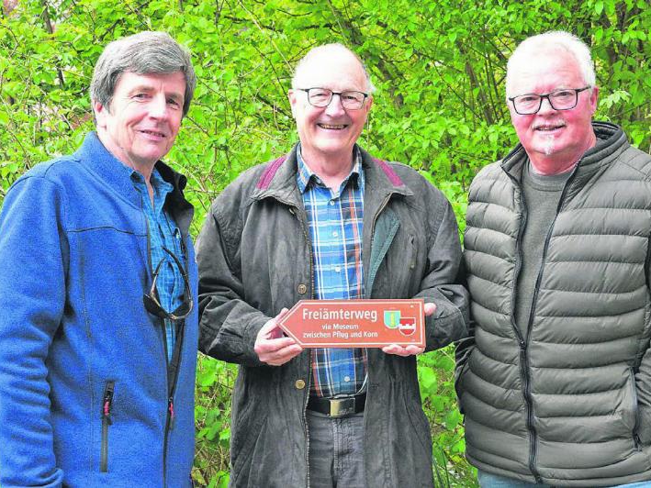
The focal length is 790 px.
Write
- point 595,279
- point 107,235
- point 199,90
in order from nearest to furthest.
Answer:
point 107,235, point 595,279, point 199,90

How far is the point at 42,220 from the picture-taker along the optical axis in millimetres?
2304

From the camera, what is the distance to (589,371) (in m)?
2.89

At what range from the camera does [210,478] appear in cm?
467

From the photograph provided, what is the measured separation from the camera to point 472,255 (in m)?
3.28

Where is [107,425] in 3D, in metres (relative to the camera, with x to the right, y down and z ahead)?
(-0.65, 0.54, 2.38)

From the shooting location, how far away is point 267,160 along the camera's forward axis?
15.4 feet

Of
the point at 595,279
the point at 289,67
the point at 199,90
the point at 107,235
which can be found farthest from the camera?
the point at 289,67

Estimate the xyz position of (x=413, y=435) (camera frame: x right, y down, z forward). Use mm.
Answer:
(347, 754, 3126)

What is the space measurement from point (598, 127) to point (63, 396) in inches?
88.7

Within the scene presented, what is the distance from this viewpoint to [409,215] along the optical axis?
3.22 metres

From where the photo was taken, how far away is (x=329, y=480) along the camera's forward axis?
305 cm

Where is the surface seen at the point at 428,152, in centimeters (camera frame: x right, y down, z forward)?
(79, -70, 612)

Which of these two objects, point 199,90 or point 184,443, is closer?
point 184,443

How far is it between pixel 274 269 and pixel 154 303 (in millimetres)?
688

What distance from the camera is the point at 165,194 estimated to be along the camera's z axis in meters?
2.83

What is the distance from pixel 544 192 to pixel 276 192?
1052 millimetres

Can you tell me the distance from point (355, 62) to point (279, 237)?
78 centimetres

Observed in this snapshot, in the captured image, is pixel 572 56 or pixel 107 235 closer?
pixel 107 235

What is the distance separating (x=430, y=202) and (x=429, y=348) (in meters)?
0.61

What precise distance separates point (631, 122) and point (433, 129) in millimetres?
2292

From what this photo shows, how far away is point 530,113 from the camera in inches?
119

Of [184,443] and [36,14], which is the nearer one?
[184,443]
